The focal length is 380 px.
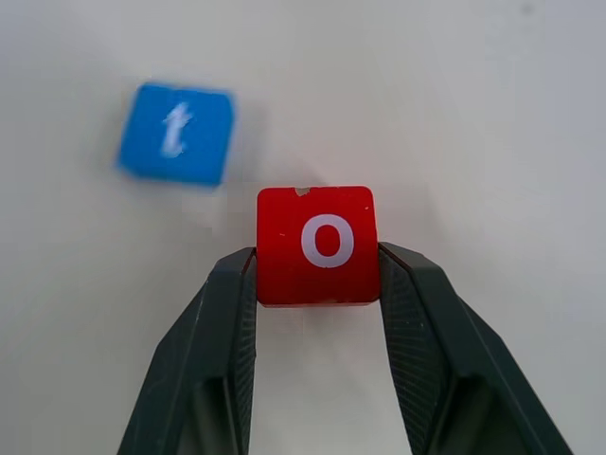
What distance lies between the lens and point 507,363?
0.062m

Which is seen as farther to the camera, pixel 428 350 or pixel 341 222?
pixel 341 222

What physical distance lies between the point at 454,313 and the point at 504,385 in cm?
1.3

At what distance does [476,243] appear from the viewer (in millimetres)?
130

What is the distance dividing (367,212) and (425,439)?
54mm

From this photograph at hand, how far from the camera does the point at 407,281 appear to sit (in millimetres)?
75

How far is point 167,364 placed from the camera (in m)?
0.061

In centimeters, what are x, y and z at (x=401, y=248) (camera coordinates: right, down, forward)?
(2.6, 0.5, 9.4)

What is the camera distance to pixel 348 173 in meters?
0.137

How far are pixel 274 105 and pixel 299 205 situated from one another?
0.204 ft

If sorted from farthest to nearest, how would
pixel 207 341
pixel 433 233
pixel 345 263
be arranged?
pixel 433 233, pixel 345 263, pixel 207 341

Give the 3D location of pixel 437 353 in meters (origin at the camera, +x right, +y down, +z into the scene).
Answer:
(0.023, 0.021, 0.062)

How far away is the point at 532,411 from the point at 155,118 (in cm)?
12.5

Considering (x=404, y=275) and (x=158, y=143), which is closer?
(x=404, y=275)

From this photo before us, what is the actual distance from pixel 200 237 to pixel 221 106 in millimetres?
45

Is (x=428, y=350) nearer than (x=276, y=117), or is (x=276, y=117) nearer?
(x=428, y=350)

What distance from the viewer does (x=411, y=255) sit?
0.087 m

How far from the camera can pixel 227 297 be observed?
0.071 meters

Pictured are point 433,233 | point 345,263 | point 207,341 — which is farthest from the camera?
point 433,233

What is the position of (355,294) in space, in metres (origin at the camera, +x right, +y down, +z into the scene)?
(0.015, 0.017, 0.095)

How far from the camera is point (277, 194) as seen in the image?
102 mm

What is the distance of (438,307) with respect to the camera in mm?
67
